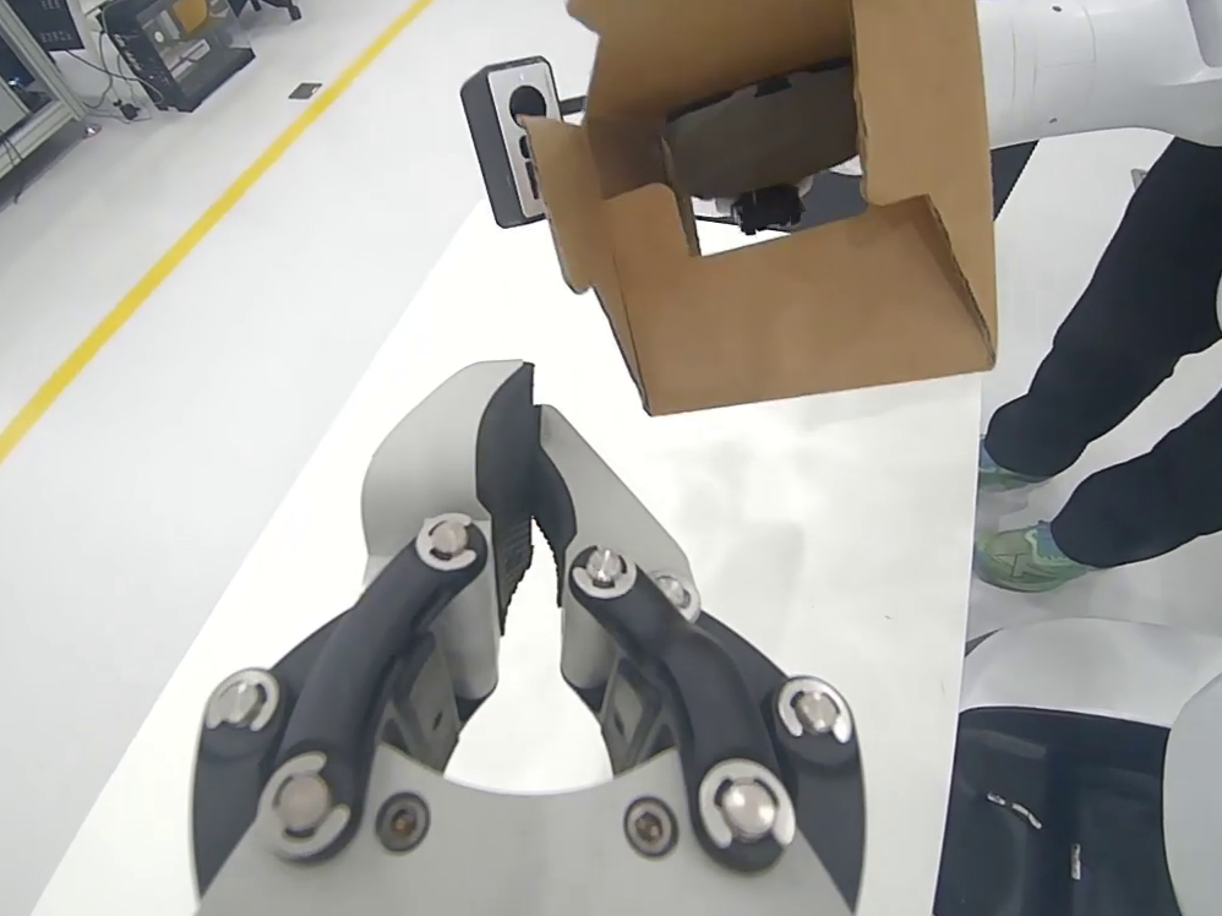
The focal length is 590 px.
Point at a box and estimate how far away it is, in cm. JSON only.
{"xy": [858, 42], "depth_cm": 9.9}
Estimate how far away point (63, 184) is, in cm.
234.9
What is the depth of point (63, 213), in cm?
221.5
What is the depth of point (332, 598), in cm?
52.2
